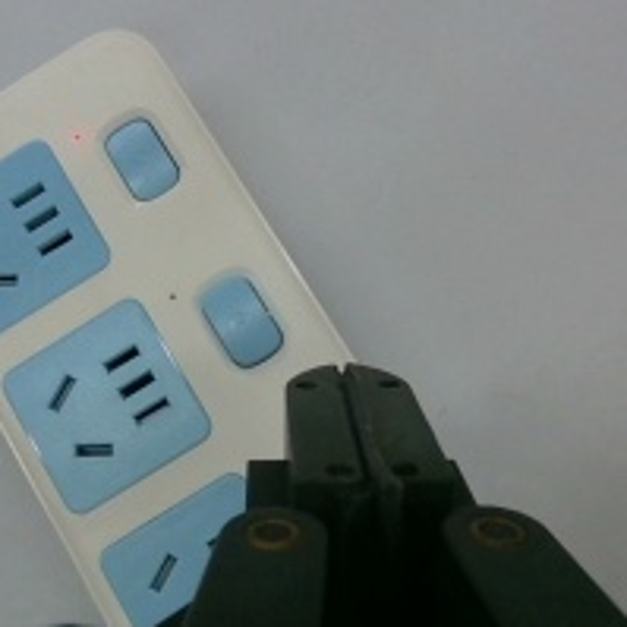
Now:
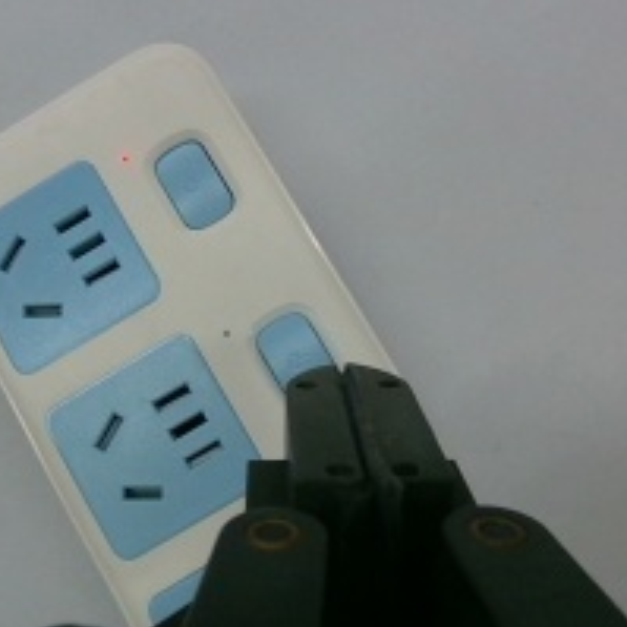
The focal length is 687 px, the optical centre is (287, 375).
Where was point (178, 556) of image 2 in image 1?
[129, 509]
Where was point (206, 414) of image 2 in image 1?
[154, 373]
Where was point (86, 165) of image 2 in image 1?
[41, 144]
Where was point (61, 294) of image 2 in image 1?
[17, 265]
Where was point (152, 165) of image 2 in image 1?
[103, 142]
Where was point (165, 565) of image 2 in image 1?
[116, 518]
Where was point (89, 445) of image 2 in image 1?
[44, 406]
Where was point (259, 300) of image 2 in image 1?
[204, 266]
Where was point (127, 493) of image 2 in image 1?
[79, 450]
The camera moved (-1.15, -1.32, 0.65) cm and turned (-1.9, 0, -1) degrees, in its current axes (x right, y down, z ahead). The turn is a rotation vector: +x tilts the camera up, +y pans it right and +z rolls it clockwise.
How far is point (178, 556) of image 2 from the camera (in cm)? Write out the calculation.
Same point in image 1: (129, 509)
Lens distortion: small
With the camera's turn undone = (129, 509) rotated by (1.9, 0, 1) degrees = (128, 483)
Parallax in y = 483 - 556 = -73 px
Pixels from centre = 483 - 375 = 108 px
Depth = (focal length * move down - pixels from centre * move ahead) / parallax = (687 * (-1.32) - 108 * 0.65) / (-73) = (-906.84 - 70.2) / (-73) = -977.04 / (-73) = 13.4 cm
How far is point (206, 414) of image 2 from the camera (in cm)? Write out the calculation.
Same point in image 1: (154, 373)
Lens distortion: small
With the camera's turn undone = (154, 373) rotated by (1.9, 0, 1) degrees = (154, 348)
Parallax in y = 348 - 414 = -66 px
Pixels from centre = 348 - 375 = -27 px
Depth = (focal length * move down - pixels from centre * move ahead) / parallax = (687 * (-1.32) - (-27) * 0.65) / (-66) = (-906.84 - (-17.55)) / (-66) = -889.29 / (-66) = 13.5 cm
